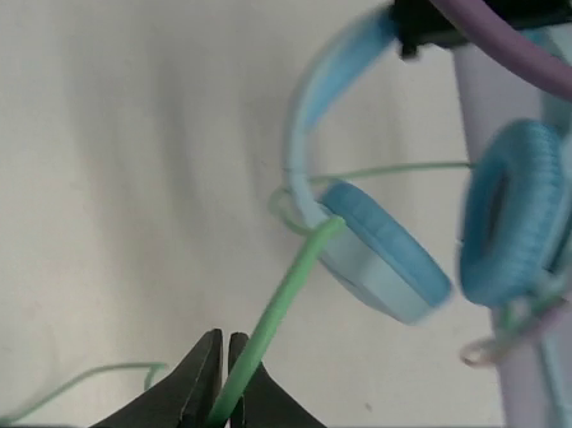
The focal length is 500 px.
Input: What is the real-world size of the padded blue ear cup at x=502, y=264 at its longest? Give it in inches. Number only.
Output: 4.4
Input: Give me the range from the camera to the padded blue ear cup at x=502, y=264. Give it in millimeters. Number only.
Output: 289
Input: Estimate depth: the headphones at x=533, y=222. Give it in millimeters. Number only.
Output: 279
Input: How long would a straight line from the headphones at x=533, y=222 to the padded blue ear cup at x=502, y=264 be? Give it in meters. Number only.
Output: 0.028
